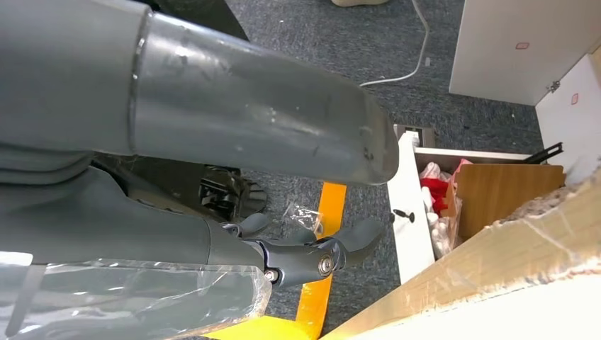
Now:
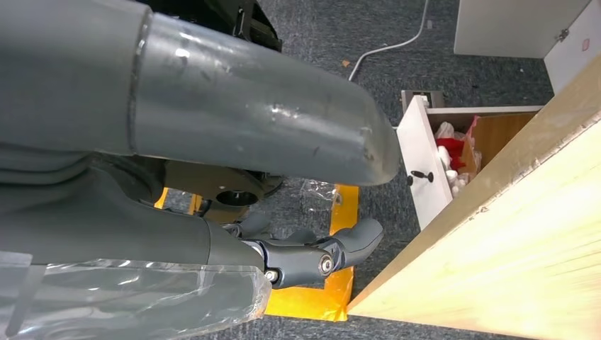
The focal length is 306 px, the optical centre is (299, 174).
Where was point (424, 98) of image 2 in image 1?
[415, 134]
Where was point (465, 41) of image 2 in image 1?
[460, 80]
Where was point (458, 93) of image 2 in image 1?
[449, 133]
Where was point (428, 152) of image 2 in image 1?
[411, 192]
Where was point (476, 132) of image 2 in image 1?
[459, 178]
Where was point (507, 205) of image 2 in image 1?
[424, 327]
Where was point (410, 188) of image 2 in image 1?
[392, 224]
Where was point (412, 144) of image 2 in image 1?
[396, 183]
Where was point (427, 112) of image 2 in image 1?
[414, 151]
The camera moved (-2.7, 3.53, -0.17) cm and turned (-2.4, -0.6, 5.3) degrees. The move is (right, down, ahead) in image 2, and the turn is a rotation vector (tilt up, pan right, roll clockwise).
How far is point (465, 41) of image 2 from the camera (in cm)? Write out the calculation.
Same point in image 1: (460, 80)
Lens distortion: small
Without the rotation = (460, 80) rotated by (2.4, 0.6, -5.3) degrees = (456, 50)
Parallax in x = 456 - 465 = -9 px, too small to triangulate
Estimated depth ≈ 89.8 cm
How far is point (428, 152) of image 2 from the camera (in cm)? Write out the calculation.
Same point in image 1: (411, 192)
Lens distortion: small
Without the rotation = (411, 192) rotated by (2.4, 0.6, -5.3) degrees = (415, 169)
Parallax in y = 169 - 152 = 17 px
Pixels from centre = 169 - 174 = -5 px
Depth = (focal length * move down - pixels from centre * move ahead) / parallax = (306 * 3.53 - (-5) * (-0.17)) / 17 = (1080.18 - 0.85) / 17 = 1079.33 / 17 = 63.5 cm
